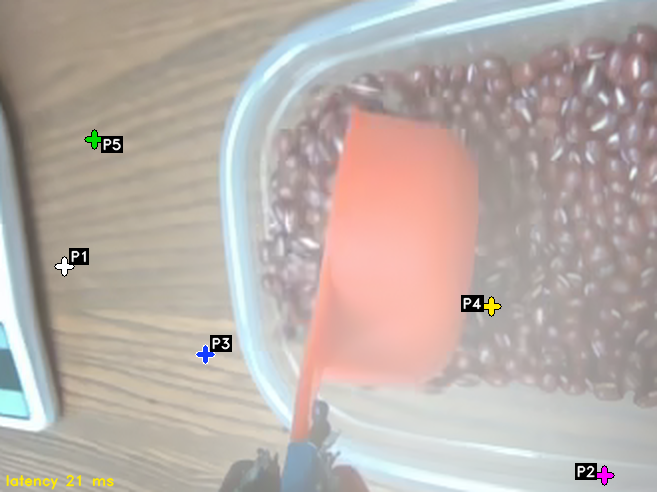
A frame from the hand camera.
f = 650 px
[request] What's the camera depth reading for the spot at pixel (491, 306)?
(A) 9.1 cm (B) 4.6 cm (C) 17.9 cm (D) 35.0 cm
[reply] (C) 17.9 cm
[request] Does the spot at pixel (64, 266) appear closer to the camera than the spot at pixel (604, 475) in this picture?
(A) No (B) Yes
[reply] (A) No
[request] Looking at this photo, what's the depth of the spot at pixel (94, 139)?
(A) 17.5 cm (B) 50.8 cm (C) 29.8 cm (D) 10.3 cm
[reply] (C) 29.8 cm
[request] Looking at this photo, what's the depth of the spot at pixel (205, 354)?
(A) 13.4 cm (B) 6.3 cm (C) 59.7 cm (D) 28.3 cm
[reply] (D) 28.3 cm
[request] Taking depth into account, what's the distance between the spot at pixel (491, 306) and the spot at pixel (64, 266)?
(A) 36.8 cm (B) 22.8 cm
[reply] (B) 22.8 cm
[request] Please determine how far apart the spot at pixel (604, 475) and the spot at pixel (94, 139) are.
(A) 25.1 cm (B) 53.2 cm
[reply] (A) 25.1 cm
